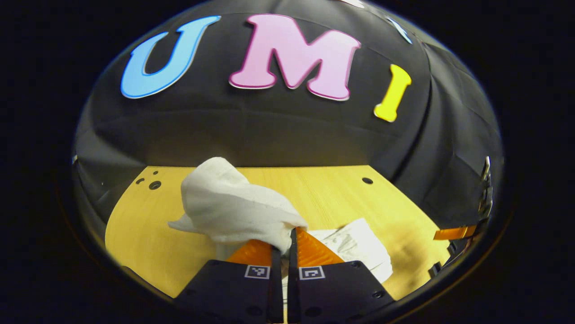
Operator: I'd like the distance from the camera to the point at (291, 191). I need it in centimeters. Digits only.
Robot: 45.2
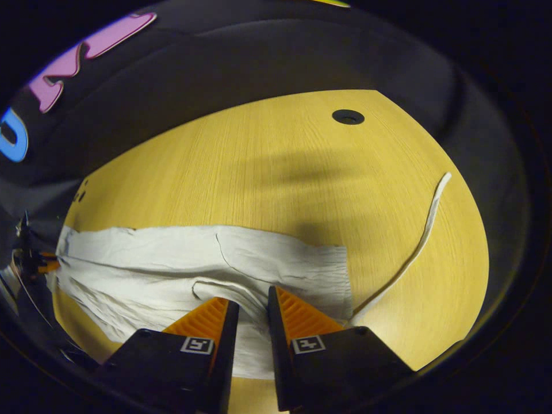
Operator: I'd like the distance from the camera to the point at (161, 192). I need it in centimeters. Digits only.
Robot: 25.5
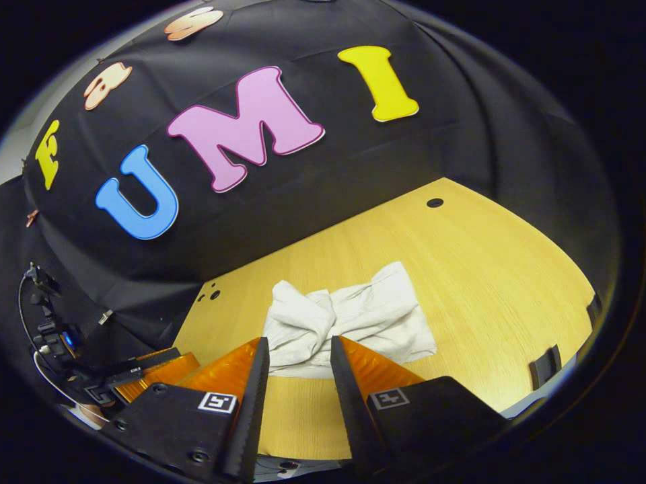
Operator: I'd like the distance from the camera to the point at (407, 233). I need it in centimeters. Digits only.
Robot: 55.2
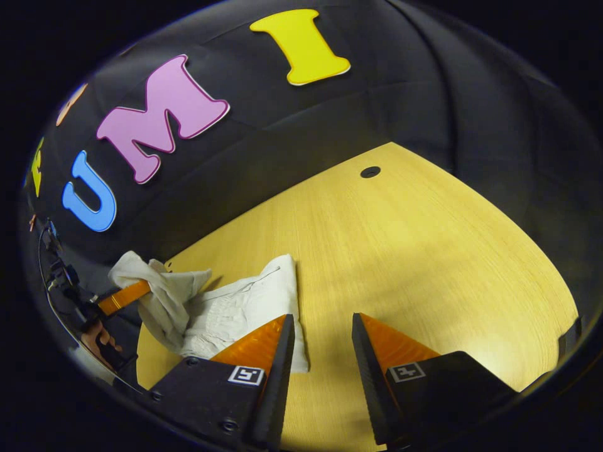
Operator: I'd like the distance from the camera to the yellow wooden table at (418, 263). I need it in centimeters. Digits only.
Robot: 24.2
